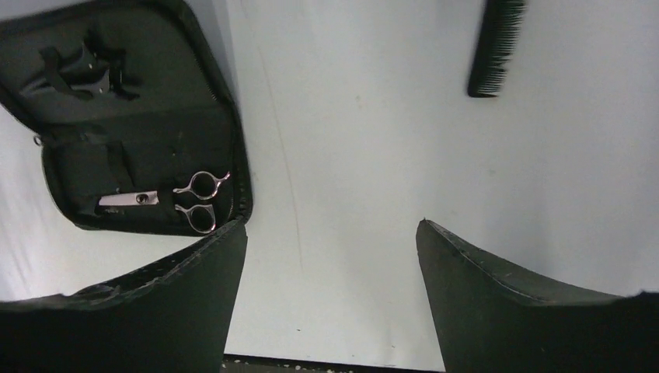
From the black comb at <498, 46> to pixel <363, 329> it is 24 cm.
The estimated depth of the black comb at <498, 46> from the camera is 21 cm.
Of pixel <85, 240> and pixel <270, 51>, the more distant from the viewpoint is pixel <85, 240>.
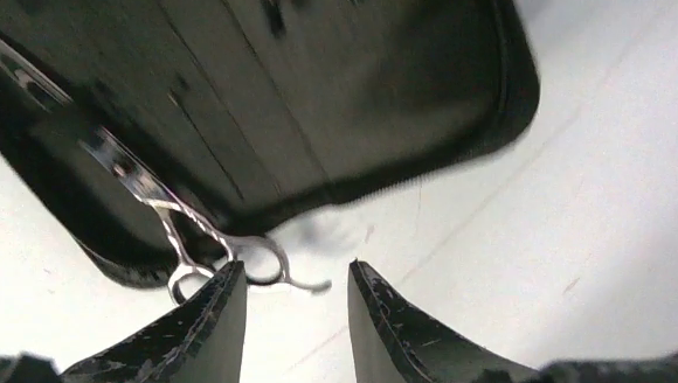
From pixel <227, 91> to the case at <325, 71> it is 4 cm.
The estimated depth of pixel <227, 91> from the camera is 19 cm.
Of pixel <157, 360> and pixel <277, 144>, the more distant from the viewpoint is pixel <277, 144>.
